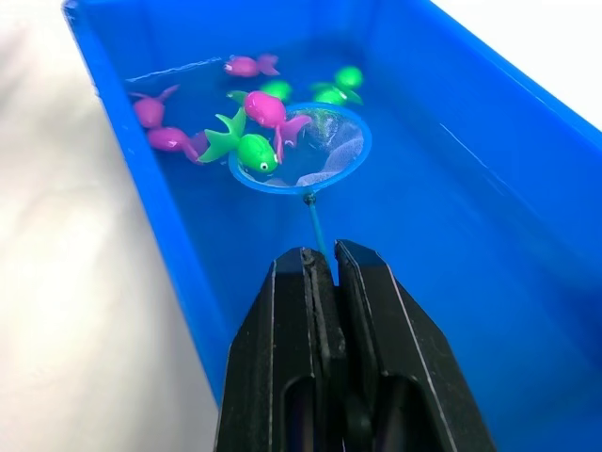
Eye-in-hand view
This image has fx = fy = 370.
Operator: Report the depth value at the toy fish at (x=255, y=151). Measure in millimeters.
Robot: 181 millimeters
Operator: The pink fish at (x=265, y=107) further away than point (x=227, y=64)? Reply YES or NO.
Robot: NO
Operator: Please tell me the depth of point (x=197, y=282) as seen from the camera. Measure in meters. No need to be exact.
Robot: 0.11 meters
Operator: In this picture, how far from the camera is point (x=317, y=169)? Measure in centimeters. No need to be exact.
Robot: 19 centimeters
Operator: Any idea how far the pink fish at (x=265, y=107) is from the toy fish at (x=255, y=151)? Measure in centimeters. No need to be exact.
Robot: 3 centimeters
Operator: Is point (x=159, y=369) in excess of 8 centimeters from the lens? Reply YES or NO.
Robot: YES
